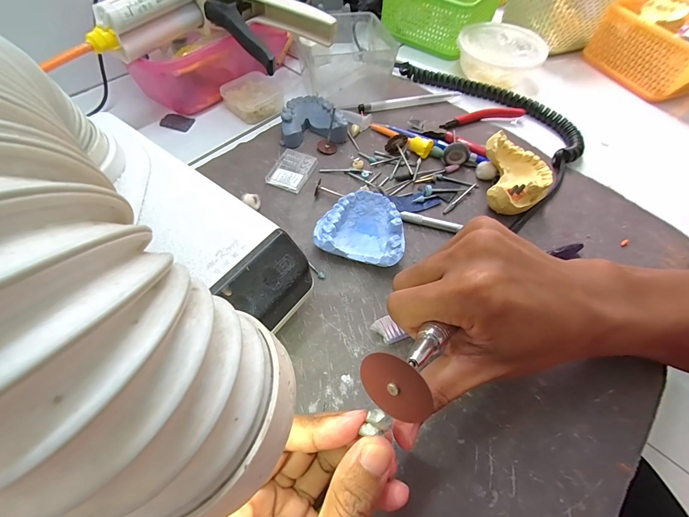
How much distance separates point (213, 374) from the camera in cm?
7.7

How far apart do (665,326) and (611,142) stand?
1.439ft

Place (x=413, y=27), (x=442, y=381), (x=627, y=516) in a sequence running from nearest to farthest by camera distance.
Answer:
(x=442, y=381), (x=413, y=27), (x=627, y=516)

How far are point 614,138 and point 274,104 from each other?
0.499m

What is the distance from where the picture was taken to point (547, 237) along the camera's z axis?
285 millimetres

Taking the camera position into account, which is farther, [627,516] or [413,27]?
[627,516]

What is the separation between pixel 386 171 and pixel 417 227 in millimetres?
72

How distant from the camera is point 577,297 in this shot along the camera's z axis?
0.167 m

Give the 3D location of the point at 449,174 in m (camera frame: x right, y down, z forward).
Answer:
(0.104, -0.084, 0.320)

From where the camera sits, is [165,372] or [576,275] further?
[576,275]

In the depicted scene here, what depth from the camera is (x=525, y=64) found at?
14.42 inches

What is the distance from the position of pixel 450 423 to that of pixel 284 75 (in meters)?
0.417

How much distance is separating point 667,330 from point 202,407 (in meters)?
0.249

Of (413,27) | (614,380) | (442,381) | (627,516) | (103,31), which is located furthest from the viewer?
(627,516)

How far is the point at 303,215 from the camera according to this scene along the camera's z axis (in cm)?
28.4

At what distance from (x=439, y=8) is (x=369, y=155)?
24.4 centimetres

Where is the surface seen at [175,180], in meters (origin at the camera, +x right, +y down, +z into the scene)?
(-0.112, -0.052, 0.213)

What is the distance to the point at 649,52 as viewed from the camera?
39.0cm

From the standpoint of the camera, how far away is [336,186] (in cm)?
30.4

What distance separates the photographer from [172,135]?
0.337 metres

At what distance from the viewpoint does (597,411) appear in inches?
8.26

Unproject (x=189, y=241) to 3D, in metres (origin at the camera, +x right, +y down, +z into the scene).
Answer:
(-0.089, -0.010, 0.185)

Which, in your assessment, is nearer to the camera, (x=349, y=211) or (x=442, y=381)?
(x=442, y=381)
